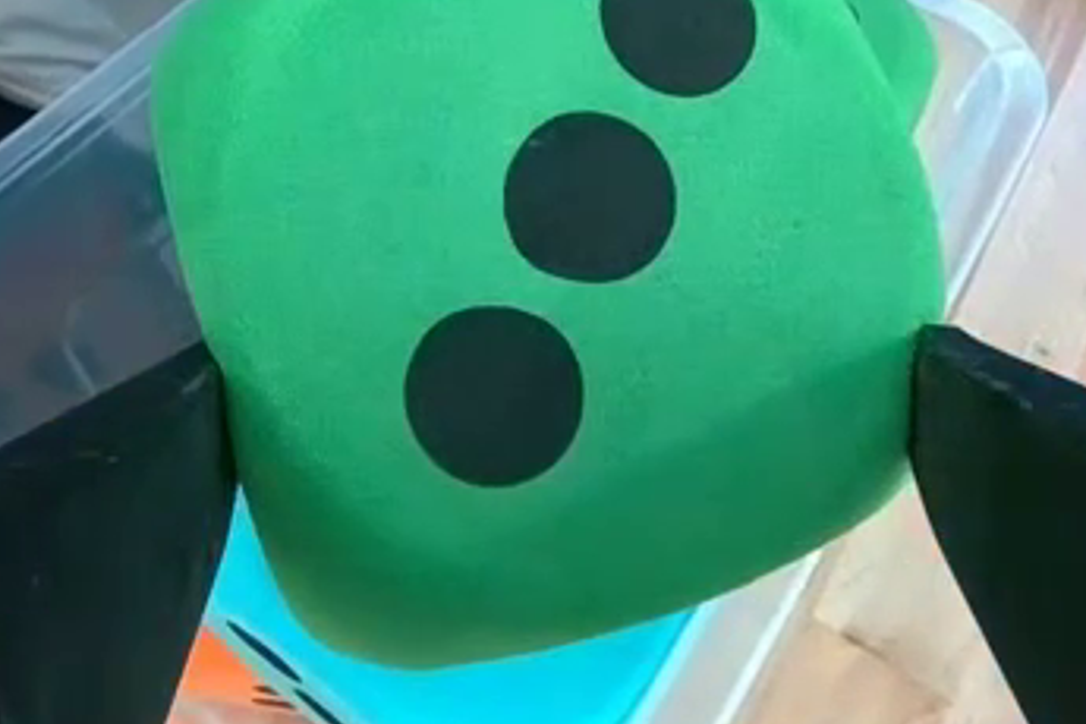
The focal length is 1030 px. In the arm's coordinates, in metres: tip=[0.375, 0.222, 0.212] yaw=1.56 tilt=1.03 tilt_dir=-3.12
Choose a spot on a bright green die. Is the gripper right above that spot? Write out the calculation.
Bright green die: pixel (552, 256)
Spot straight below the gripper: (597, 391)
Error right in the picture ≈ -0.004 m
Error up in the picture ≈ 0.007 m
Picture right, in the arm's axes = (cos(yaw), sin(yaw)) = (cos(1.56), sin(1.56)) = (0.011, 1.000)
Picture up, in the arm's axes = (-sin(yaw), cos(yaw)) = (-1.000, 0.011)
Move = error right × picture right + error up × picture up = -0.004 × (0.011, 1.000) + 0.007 × (-1.000, 0.011) = (-0.007, -0.004) m
New position = tip + move = (0.375, 0.222) + (-0.007, -0.004) = (0.368, 0.218) m
Length of the move = √((-0.007)² + (-0.004)²) = 0.008 m
Lined up (within 0.02 m)? 0.008 < 0.02, so yes
